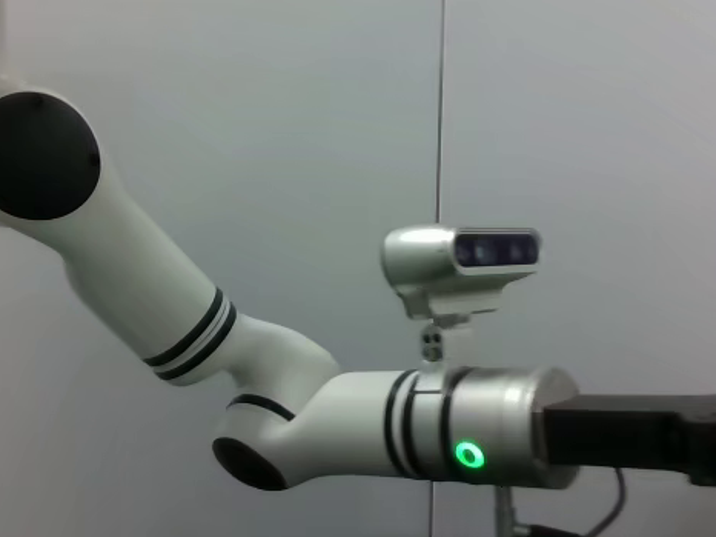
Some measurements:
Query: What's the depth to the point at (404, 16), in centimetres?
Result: approx. 75.5 centimetres
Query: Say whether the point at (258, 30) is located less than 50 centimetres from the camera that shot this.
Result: nope
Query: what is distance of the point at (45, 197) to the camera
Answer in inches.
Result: approx. 16.9 inches
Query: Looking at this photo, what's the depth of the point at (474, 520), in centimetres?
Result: approx. 79.2 centimetres
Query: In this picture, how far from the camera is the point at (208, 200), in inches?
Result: approx. 29.6 inches
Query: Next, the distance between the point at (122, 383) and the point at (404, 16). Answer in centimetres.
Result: approx. 37.3 centimetres
